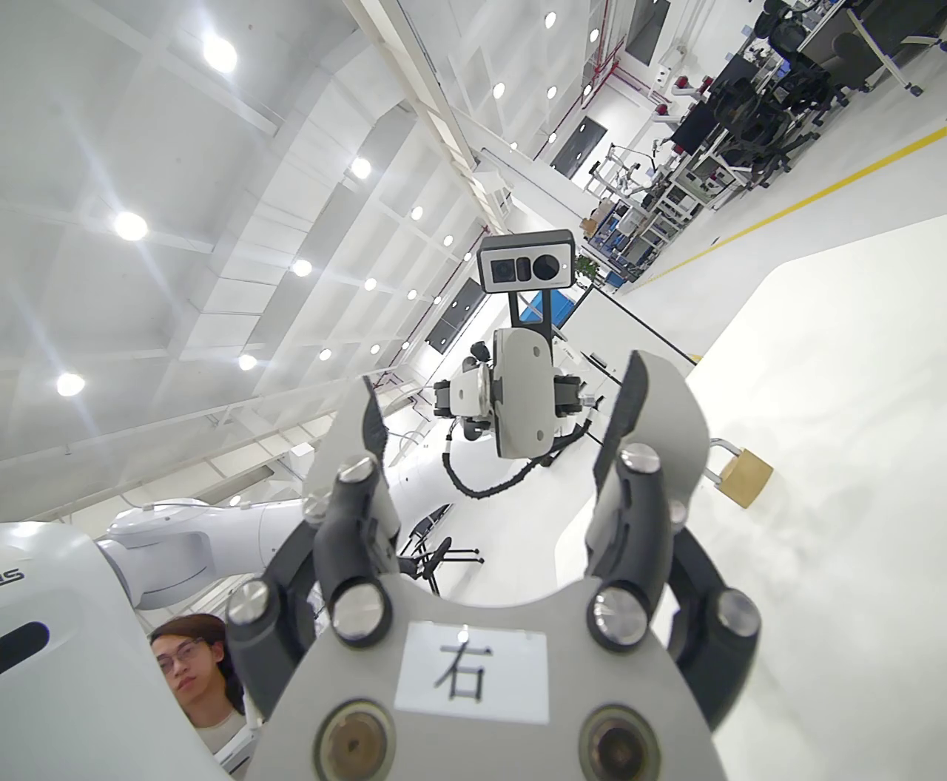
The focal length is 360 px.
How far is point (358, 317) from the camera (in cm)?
531.9
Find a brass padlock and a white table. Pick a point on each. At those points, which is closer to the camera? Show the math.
Brass padlock: pixel (745, 478), depth ≈ 29.7 cm
White table: pixel (835, 416), depth ≈ 27.0 cm
Comparison: 27.0 < 29.7
Closer: white table
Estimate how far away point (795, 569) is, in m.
0.223
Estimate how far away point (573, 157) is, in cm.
591.7
